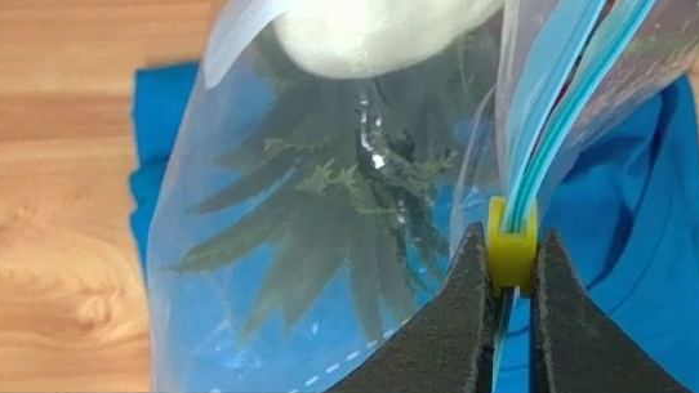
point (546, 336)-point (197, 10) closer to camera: point (546, 336)
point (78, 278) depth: 40.3 centimeters
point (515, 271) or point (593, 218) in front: point (515, 271)
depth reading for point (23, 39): 38.7 centimeters
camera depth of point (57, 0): 38.2 centimeters
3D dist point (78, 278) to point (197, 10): 13.1 centimeters
